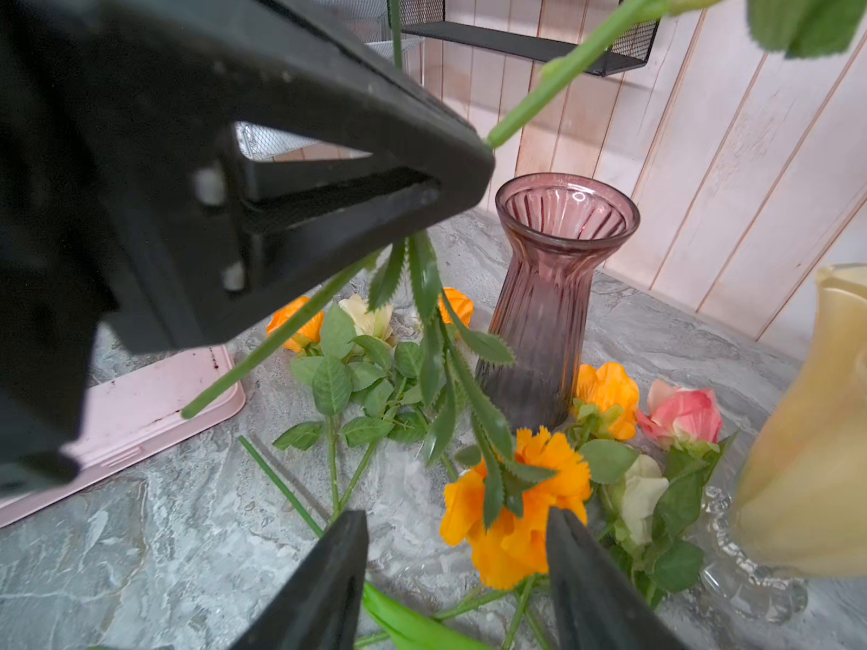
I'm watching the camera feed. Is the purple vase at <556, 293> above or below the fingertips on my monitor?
Above.
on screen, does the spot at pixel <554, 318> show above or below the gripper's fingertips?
Above.
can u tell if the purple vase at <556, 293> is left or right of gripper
right
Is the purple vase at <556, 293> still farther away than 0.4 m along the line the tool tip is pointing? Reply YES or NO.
NO.
